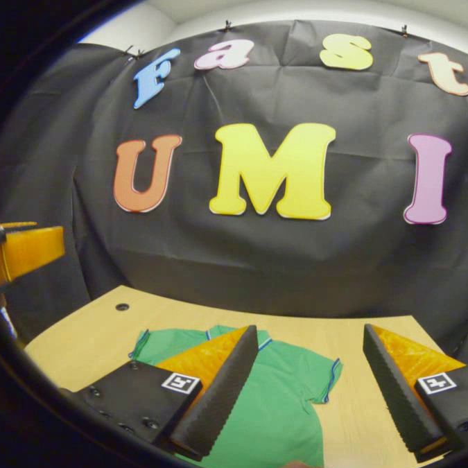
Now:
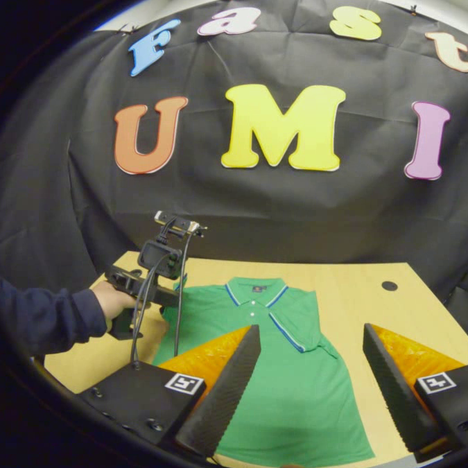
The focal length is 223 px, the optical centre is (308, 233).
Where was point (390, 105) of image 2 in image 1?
[384, 141]
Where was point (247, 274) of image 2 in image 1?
[231, 324]
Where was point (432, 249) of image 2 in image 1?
[440, 299]
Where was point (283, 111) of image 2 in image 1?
[271, 154]
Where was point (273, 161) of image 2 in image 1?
[261, 209]
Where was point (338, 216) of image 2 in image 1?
[331, 268]
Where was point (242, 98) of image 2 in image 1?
[230, 139]
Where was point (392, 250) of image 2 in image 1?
[393, 305]
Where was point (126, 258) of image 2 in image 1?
[118, 290]
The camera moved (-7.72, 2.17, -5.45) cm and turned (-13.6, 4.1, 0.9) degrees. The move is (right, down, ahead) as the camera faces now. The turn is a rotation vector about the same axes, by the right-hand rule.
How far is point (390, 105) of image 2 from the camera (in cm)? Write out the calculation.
In image 1: (384, 141)
Lens distortion: too large to triangulate
Depth ≈ 57.2 cm
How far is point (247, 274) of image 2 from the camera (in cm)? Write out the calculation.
In image 1: (231, 324)
Lens distortion: too large to triangulate
Depth ≈ 69.5 cm
